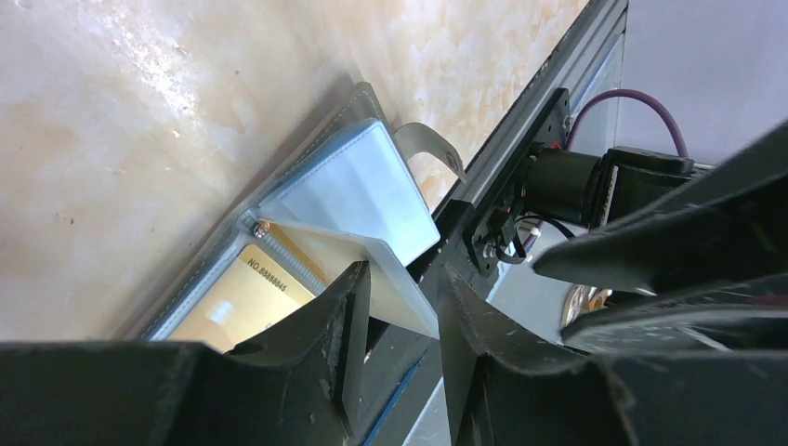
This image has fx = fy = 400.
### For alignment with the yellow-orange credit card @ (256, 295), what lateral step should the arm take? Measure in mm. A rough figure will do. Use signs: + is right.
-59

